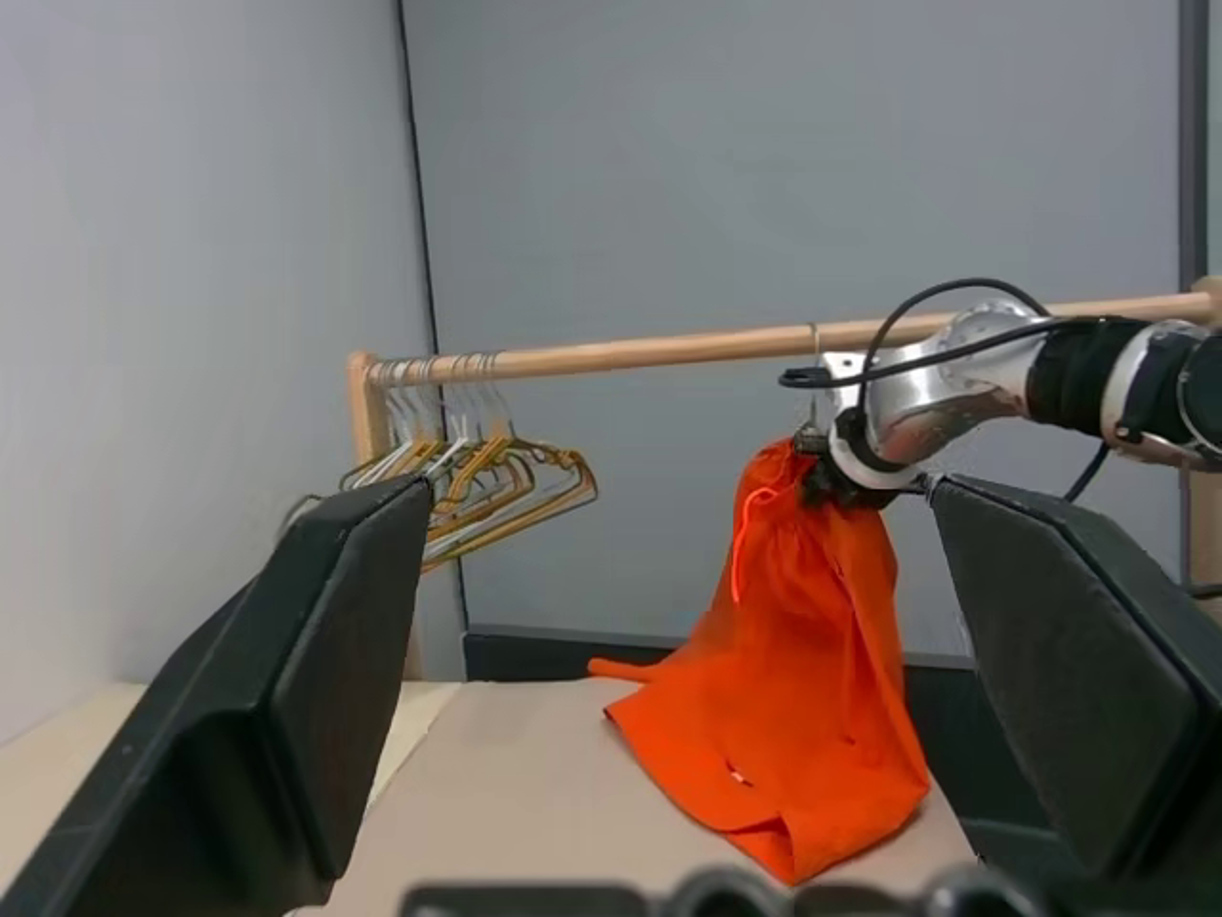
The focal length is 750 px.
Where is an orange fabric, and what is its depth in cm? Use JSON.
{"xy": [774, 726], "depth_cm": 52.9}
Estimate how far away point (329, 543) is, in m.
0.076
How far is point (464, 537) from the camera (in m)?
0.702
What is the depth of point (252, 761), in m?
0.063
